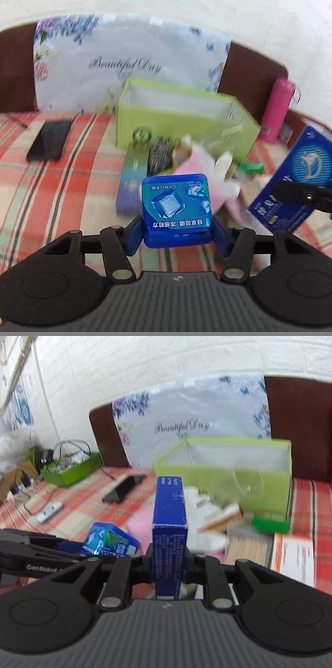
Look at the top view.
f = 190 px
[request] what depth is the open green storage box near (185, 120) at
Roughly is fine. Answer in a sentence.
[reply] The estimated depth of the open green storage box near (185, 120) from the camera is 13 inches.
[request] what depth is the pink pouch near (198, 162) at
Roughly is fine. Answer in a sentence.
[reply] The estimated depth of the pink pouch near (198, 162) from the camera is 9 inches.
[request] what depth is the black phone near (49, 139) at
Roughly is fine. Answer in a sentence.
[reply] The estimated depth of the black phone near (49, 139) from the camera is 13 inches.
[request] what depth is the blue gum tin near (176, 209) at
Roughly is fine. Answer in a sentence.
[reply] The estimated depth of the blue gum tin near (176, 209) from the camera is 5 inches.
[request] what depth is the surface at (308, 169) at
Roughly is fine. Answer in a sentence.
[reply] The estimated depth of the surface at (308, 169) from the camera is 6 inches.
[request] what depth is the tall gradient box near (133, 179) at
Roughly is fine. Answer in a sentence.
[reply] The estimated depth of the tall gradient box near (133, 179) from the camera is 11 inches.
